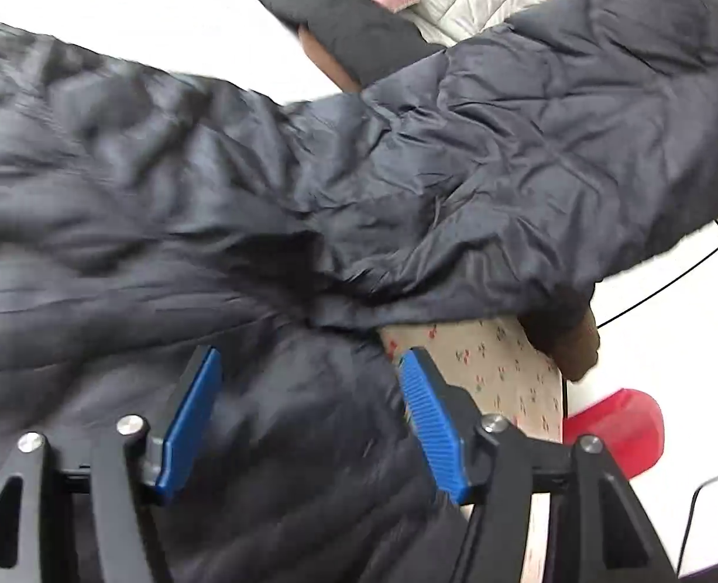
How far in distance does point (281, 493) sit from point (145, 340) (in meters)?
0.081

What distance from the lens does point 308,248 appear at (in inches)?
7.41

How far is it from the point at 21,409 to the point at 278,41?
0.384 metres

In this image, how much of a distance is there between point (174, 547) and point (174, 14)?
394 mm

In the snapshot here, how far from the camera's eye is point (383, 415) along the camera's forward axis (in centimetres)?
17.6

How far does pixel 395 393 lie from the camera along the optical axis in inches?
7.43

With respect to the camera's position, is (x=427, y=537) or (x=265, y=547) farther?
(x=427, y=537)

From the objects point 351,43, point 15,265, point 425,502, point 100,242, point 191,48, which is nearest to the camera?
point 15,265

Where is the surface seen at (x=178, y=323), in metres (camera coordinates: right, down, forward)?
(-0.071, 0.014, 0.130)

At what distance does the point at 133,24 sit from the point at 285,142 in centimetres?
18.4

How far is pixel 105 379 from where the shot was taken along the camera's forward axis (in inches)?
4.11

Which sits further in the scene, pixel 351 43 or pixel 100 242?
pixel 351 43

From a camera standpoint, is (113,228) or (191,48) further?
(191,48)

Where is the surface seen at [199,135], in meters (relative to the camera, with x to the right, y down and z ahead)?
(-0.095, -0.094, 0.188)

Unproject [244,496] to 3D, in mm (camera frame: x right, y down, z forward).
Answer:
(-41, 80, 118)

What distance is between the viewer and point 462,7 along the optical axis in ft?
3.023

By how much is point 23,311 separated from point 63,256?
0.099ft

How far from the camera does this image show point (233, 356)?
140mm

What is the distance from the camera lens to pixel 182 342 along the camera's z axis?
12.9 cm

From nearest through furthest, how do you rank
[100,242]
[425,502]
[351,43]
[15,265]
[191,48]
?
1. [15,265]
2. [100,242]
3. [425,502]
4. [191,48]
5. [351,43]

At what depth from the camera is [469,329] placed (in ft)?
0.958

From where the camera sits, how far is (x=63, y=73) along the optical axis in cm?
13.9

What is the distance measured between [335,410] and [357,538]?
0.205ft
